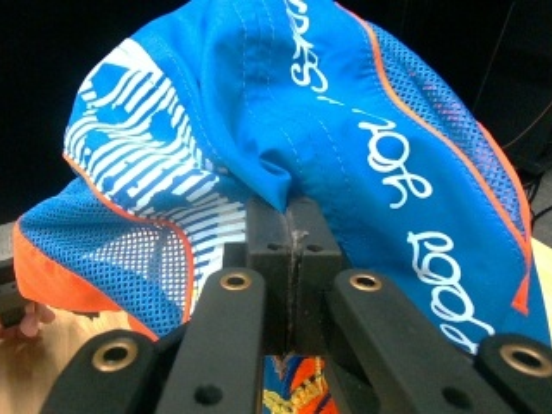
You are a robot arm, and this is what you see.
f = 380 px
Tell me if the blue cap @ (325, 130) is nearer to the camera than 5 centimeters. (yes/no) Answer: No
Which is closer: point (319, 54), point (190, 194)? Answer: Point (190, 194)
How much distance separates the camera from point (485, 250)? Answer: Approx. 10.7 centimeters
